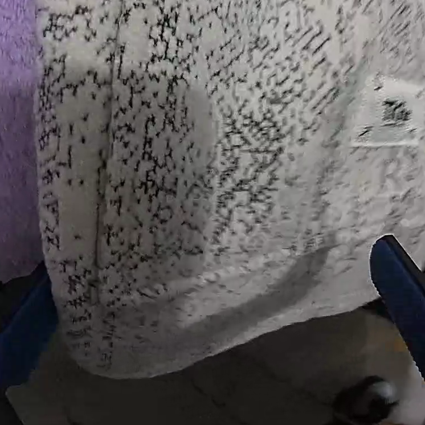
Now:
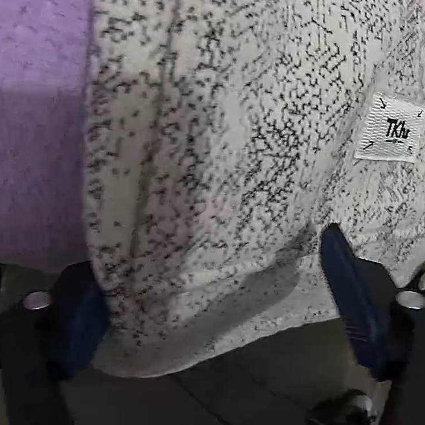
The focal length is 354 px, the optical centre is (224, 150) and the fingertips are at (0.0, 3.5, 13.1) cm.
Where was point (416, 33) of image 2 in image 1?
[409, 6]
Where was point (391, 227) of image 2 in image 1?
[397, 217]
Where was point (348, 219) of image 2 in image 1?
[348, 212]
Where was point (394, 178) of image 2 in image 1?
[397, 165]
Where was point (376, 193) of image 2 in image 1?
[379, 183]
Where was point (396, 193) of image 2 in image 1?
[400, 181]
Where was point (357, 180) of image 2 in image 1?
[355, 170]
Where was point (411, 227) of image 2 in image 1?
[420, 215]
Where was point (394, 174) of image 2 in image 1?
[396, 160]
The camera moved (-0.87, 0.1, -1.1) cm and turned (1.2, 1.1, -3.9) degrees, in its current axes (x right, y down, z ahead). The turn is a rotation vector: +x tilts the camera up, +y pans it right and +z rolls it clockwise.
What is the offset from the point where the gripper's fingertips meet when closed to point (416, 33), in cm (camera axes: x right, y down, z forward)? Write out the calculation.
Match in image 1: (409, 6)
Lens distortion: too large to triangulate
Estimated depth ~ 14.0 cm
Right of the camera ~ 8.9 cm
Down from the camera ~ -5.4 cm
Offset = (right, down, depth) - fingertips = (8.9, -5.4, 14.0) - (0.0, 3.5, 13.1) = (8.9, -8.9, 0.9) cm
Between the fingers? no
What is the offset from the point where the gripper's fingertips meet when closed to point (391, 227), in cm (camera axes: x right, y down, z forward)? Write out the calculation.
Match in image 1: (397, 217)
Lens distortion: too large to triangulate
Estimated depth ~ 15.7 cm
Right of the camera ~ 8.2 cm
Down from the camera ~ 3.8 cm
Offset = (right, down, depth) - fingertips = (8.2, 3.8, 15.7) - (0.0, 3.5, 13.1) = (8.2, 0.3, 2.6) cm
Between the fingers? no
